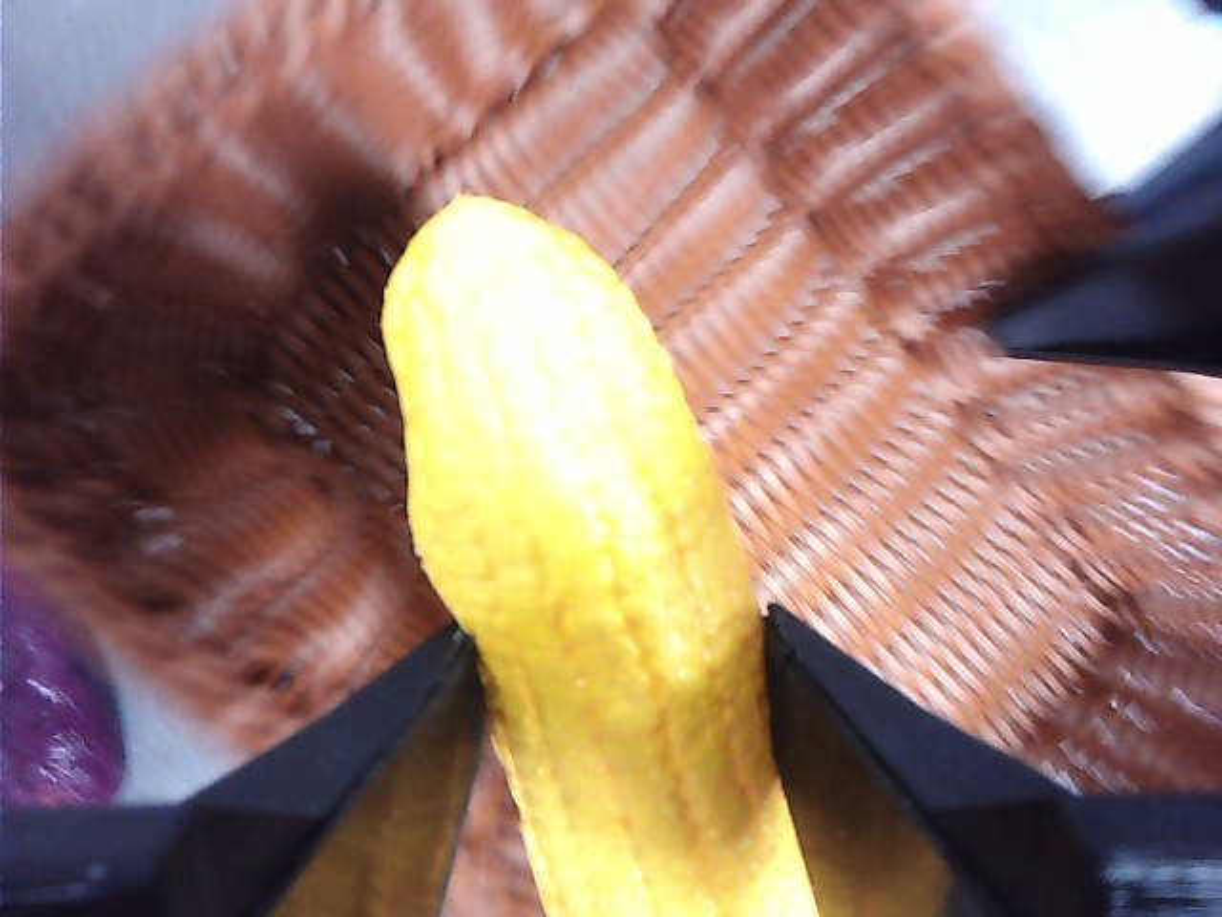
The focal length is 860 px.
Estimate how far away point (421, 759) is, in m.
0.129
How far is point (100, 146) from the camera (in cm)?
16.3
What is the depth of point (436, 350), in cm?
13.7
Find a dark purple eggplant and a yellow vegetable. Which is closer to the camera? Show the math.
Dark purple eggplant: pixel (62, 740), depth ≈ 23.3 cm
Yellow vegetable: pixel (575, 533), depth ≈ 13.3 cm
Compare the depths: 13.3 < 23.3
Closer to the camera: yellow vegetable
